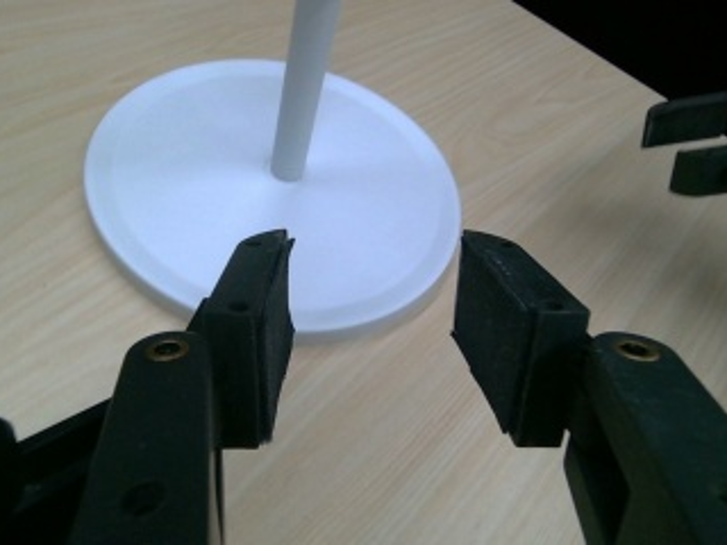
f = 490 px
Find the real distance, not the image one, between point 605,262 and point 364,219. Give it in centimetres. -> Around 16.2 cm, point to point.
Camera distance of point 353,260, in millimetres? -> It's about 255 mm away.
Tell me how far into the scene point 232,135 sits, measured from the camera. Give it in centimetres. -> That's 28.6 cm.
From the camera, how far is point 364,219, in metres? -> Depth: 0.275 m.
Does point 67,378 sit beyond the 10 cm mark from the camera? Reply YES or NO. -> YES
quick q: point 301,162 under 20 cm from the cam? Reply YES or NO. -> NO
